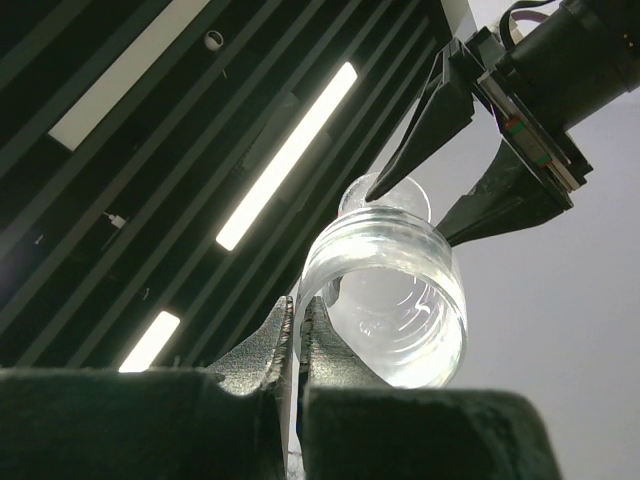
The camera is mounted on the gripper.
Depth comparison between the spot at [107, 183] and the spot at [250, 153]: which is farther? The spot at [250, 153]
Say whether the spot at [447, 456] sits closer to the lens than the spot at [584, 163] does. (Y/N) Y
Estimate the distance from the camera to the spot at [83, 340]. Report lengths in feet. 5.1 feet
How far does the camera sit from the spot at [407, 68], in feet? 8.3 feet
Tell me if the spot at [69, 108] is nearer to the camera than 2.2 feet. (Y/N) N
